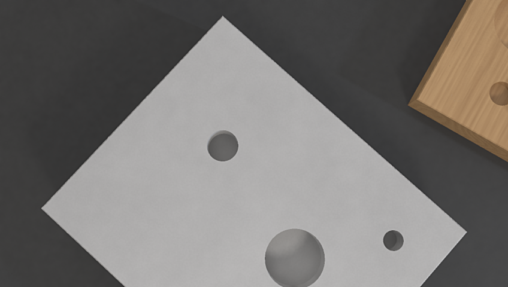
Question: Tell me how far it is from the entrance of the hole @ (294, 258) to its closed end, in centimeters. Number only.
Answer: 1.4

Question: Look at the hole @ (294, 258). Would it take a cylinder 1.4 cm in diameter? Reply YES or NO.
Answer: YES

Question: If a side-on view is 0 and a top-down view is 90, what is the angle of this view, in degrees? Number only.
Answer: 84

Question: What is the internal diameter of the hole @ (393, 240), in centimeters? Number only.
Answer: 0.9

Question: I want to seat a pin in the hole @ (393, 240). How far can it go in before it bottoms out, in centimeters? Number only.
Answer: 1.2

